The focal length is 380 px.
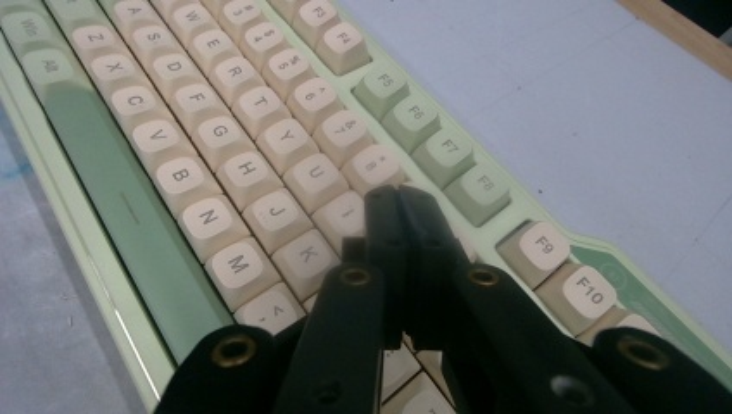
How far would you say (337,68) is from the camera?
15.9 cm

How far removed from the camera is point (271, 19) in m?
0.167

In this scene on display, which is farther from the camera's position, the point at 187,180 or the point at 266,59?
the point at 266,59

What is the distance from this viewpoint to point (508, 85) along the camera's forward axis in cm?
22.0

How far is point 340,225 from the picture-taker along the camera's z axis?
124mm

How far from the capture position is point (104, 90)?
0.453 feet

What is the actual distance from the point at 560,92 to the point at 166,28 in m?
0.213

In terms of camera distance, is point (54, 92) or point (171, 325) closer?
point (171, 325)

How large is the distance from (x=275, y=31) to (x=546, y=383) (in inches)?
6.21

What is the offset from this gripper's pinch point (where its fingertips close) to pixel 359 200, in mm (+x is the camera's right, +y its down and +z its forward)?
(-11, -9, 16)

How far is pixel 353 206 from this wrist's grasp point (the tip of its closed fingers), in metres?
0.021

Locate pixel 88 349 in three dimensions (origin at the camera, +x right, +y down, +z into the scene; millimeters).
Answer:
(-90, 46, 121)

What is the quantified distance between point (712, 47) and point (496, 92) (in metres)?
0.221

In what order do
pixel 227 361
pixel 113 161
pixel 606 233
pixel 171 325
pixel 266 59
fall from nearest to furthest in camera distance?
pixel 227 361
pixel 171 325
pixel 113 161
pixel 266 59
pixel 606 233

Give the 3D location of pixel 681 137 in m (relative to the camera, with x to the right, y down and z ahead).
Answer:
(0.190, -0.042, 0.223)

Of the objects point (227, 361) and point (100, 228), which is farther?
point (100, 228)

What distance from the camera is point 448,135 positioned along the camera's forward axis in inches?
5.49

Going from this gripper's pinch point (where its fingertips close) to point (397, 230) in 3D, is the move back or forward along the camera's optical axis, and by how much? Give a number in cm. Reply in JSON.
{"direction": "back", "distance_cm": 2.5}

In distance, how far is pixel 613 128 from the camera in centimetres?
21.7

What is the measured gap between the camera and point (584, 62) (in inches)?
9.60

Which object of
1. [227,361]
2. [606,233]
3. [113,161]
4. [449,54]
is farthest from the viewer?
[449,54]

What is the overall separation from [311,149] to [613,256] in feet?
0.381

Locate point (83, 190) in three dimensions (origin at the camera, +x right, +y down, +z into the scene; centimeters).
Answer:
(-9.6, -0.6, 12.7)

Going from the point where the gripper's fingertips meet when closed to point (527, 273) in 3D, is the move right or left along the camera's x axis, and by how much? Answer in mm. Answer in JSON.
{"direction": "right", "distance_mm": 45}

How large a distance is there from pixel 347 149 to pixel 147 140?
0.069 m

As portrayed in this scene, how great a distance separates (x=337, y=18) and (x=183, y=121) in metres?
0.079

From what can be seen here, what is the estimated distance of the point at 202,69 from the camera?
153mm
